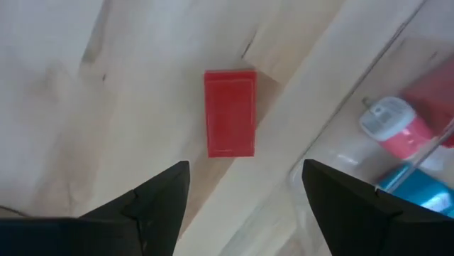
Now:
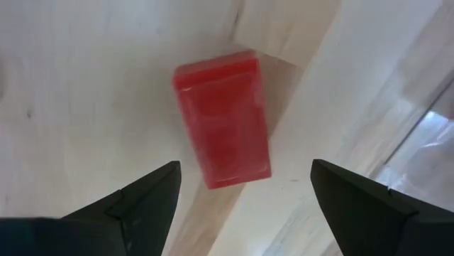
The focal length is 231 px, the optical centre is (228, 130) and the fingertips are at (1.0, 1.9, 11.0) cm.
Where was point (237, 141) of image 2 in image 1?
[234, 125]
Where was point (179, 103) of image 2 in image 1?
[204, 91]
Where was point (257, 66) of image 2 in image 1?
[255, 77]
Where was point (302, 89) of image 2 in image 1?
[281, 100]
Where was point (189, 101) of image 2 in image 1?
[210, 90]
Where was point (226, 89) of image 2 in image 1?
[234, 87]
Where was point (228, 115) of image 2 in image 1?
[233, 105]
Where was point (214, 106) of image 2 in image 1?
[225, 96]
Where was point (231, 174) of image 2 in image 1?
[227, 148]
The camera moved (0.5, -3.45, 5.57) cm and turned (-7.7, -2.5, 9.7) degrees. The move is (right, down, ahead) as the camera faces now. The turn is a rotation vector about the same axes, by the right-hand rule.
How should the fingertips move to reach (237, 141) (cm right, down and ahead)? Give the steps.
Same point in image 1: (234, 125)
Lens distortion: small
With the camera's turn undone = (234, 125) rotated by (7.7, 2.5, -9.7) degrees = (241, 92)
Shift in y = 92 - 141 = -49 px
Pixels from centre = 92 - 130 = -38 px
Depth = (focal length · move down - pixels from centre · move ahead) / shift = (231 · (-3.45) - (-38) · 5.57) / (-49) = (-796.95 - (-211.66)) / (-49) = -585.29 / (-49) = 11.9 cm
Right of the camera = (x - centre x) · depth / focal length = (237 - 228) · 11.9 / 231 = 0.5 cm
Down from the camera = (y - centre y) · depth / focal length = (141 - 130) · 11.9 / 231 = 0.6 cm
Offset = (right, down, depth) - fingertips = (0.5, 0.6, 11.9) - (1.0, 1.9, 11.0) = (-0.5, -1.3, 0.9) cm
Would the fingertips close on that exact spot? maybe
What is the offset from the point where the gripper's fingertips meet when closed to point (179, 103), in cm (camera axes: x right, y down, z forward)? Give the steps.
Same point in image 1: (204, 91)
Lens distortion: small
With the camera's turn undone = (204, 91) rotated by (7.7, 2.5, -9.7) degrees = (204, 62)
Shift in y = 62 - 103 = -41 px
Pixels from centre = 62 - 130 = -68 px
Depth = (focal length · move down - pixels from centre · move ahead) / shift = (231 · (-3.45) - (-68) · 5.57) / (-41) = (-796.95 - (-378.76)) / (-41) = -418.19 / (-41) = 10.2 cm
Right of the camera = (x - centre x) · depth / focal length = (179 - 228) · 10.2 / 231 = -2.2 cm
Down from the camera = (y - centre y) · depth / focal length = (103 - 130) · 10.2 / 231 = -1.2 cm
Offset = (right, down, depth) - fingertips = (-2.2, -1.2, 10.2) - (1.0, 1.9, 11.0) = (-3.2, -3.1, -0.8) cm
Would the fingertips close on that exact spot? no
